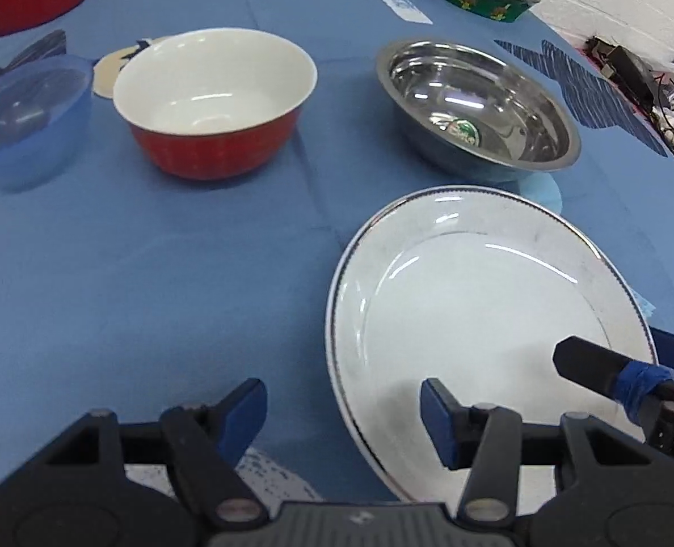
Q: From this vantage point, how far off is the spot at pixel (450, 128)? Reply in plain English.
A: Depth: 28.5 centimetres.
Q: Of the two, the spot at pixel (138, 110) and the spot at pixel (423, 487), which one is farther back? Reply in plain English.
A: the spot at pixel (138, 110)
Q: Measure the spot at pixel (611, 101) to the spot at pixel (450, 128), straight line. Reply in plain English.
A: Around 31.3 centimetres.
